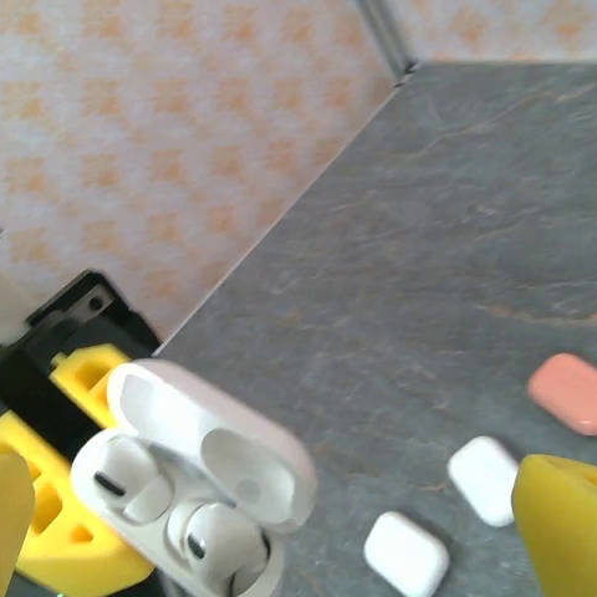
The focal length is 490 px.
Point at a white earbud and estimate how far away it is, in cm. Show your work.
Location: (223, 546)
Edges: (192, 568), (244, 515)
Span in pixels = sqrt((244 - 192)^2 + (568 - 515)^2) = 74 px
Real span ≈ 1.5 cm
Depth = focal length * real span / span in pixels = 490 * 1.5 / 74 = 9.9 cm
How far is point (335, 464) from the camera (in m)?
0.44
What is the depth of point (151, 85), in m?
0.66
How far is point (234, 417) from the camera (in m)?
0.11
